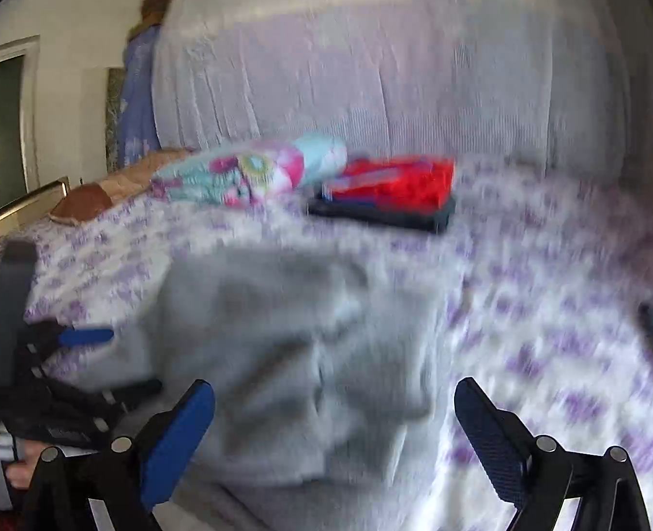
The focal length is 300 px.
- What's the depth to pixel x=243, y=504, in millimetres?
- 115 mm.
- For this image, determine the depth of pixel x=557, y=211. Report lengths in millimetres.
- 554 mm.
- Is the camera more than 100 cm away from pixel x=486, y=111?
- No.
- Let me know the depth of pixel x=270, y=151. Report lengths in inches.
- 26.3 in.
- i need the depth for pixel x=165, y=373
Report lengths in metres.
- 0.177 m.
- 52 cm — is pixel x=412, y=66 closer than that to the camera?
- No.
